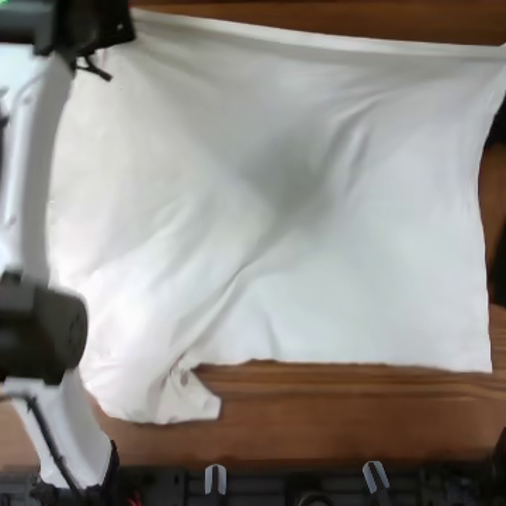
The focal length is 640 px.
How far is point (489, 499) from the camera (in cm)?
72.9
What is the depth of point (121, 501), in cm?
71.7
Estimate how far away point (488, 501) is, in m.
0.732
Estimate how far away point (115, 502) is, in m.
0.708
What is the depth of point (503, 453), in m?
0.717
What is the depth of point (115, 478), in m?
0.698
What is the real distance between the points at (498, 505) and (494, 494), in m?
0.026
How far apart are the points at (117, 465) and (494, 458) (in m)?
0.418
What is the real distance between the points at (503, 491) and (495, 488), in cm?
1.0
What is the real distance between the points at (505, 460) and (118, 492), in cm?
42.7
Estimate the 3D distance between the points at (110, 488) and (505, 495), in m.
0.430
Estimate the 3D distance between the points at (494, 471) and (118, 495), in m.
0.413
